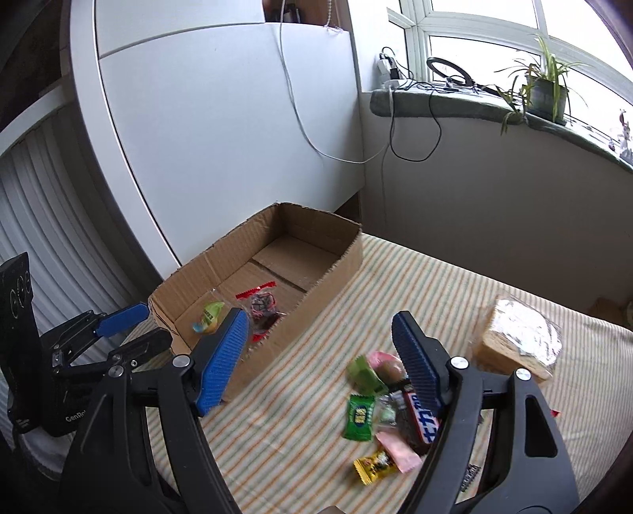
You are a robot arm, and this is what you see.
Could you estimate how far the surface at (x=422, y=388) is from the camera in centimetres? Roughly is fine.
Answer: 7 cm.
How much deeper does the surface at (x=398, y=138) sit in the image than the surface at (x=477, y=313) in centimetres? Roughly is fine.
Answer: 37 cm.
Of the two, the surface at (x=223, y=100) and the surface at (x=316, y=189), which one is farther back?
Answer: The surface at (x=316, y=189).
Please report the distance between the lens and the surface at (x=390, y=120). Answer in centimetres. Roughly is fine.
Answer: 59 cm.
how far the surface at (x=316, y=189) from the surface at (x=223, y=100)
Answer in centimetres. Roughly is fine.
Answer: 33 cm.
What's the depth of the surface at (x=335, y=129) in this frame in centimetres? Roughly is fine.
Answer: 58 cm.
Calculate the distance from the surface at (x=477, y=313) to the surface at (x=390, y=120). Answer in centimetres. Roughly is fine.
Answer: 56 cm.
